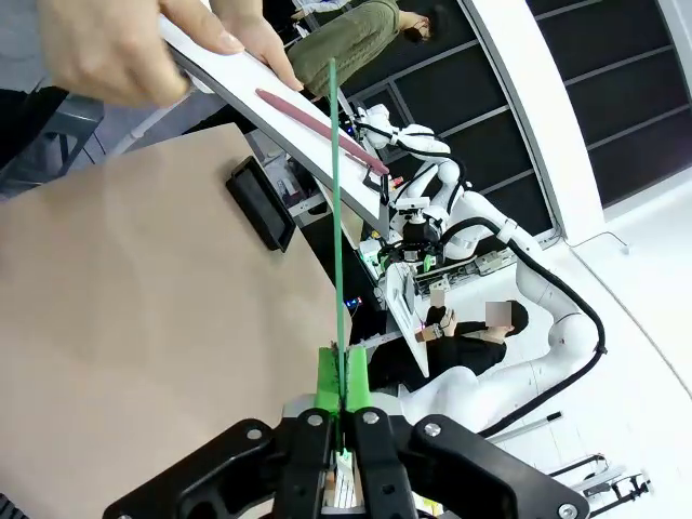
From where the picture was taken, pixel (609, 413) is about 2.40 m away.
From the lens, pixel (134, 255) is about 0.43 m away.
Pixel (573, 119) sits 4.08 m from the camera.
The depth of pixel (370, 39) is 2.09 m.
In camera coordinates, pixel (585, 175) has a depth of 4.35 m.
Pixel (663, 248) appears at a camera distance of 3.41 m.
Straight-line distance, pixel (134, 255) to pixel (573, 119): 5.13 m.
